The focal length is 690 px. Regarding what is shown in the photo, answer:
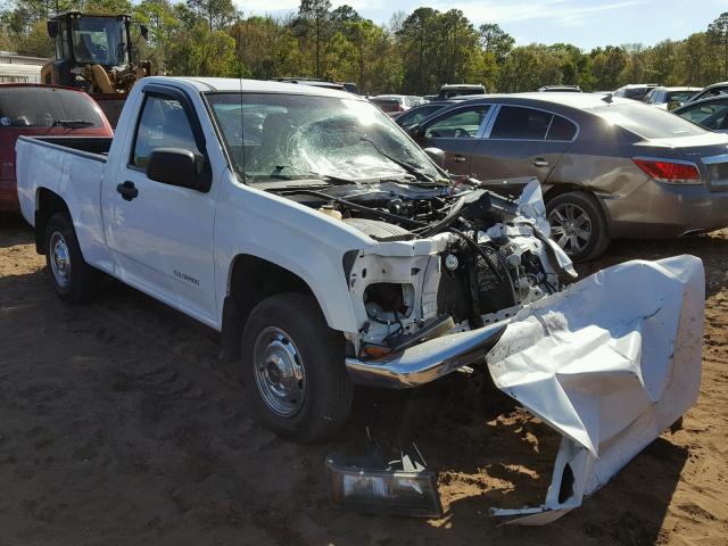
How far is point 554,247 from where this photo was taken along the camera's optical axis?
435 cm

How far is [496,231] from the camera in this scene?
4.14 meters

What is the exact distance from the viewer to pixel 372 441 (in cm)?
348

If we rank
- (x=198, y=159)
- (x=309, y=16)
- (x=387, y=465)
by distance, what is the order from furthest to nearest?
(x=309, y=16) > (x=198, y=159) > (x=387, y=465)

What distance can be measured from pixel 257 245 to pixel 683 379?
2291mm

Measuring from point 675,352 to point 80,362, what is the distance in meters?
3.89

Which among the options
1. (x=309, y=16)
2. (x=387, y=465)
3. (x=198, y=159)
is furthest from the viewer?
(x=309, y=16)

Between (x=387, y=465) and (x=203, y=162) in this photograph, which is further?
(x=203, y=162)

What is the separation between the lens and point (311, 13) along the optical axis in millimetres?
44750

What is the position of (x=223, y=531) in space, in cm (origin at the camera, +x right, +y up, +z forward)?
(-63, -116, 307)

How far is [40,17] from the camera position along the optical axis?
192ft

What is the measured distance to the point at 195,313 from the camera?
14.5 feet

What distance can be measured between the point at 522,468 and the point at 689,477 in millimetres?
832

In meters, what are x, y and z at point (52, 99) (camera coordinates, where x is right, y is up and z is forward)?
(-4.29, 2.39, 9.48)

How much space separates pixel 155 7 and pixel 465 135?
50350 mm

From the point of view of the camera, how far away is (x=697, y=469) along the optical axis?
140 inches

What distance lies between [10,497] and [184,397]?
49.8 inches

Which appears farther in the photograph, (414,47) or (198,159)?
(414,47)

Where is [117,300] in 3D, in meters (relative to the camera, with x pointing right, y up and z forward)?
(-2.27, -0.26, 6.34)

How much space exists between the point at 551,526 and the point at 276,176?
8.12 ft

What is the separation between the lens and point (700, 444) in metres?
3.82

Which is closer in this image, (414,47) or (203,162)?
(203,162)

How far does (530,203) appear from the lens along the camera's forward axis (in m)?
4.66
